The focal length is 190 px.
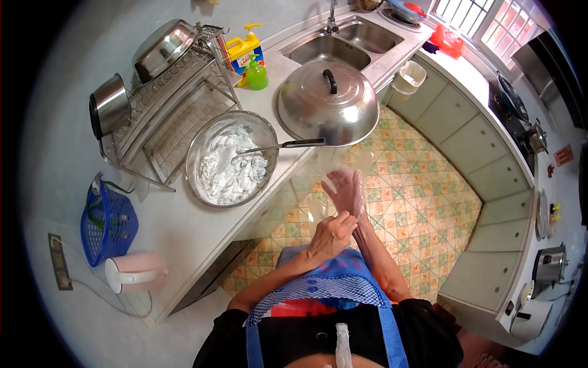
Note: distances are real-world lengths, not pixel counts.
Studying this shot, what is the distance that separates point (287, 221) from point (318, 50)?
1156 millimetres

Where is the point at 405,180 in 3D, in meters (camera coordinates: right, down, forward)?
(0.823, -0.015, 1.437)

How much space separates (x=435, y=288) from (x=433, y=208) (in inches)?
28.97

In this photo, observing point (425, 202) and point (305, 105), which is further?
point (425, 202)

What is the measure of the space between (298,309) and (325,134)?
0.58 meters

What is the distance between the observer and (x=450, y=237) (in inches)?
51.06

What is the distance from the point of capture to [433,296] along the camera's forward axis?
116.7 centimetres

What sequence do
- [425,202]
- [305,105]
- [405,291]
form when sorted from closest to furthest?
[405,291] → [305,105] → [425,202]

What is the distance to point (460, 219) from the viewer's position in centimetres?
132.3

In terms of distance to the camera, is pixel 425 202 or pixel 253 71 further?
pixel 425 202

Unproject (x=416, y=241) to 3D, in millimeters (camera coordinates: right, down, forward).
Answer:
(912, 495, 1329)

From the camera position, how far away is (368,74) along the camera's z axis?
2.376 ft

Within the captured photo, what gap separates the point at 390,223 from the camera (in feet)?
4.43

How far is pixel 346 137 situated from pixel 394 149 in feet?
3.30

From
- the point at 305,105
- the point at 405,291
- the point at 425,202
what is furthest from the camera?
the point at 425,202

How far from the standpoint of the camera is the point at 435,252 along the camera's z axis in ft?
4.18

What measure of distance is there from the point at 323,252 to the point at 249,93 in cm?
67.3

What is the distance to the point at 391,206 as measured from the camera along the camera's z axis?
1.39 meters

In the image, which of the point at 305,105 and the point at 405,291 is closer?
the point at 405,291

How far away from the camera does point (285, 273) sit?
34.2 cm

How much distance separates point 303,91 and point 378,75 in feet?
1.37

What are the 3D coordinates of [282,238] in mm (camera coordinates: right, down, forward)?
(-183, 408, 1323)

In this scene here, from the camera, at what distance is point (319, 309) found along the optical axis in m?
0.25
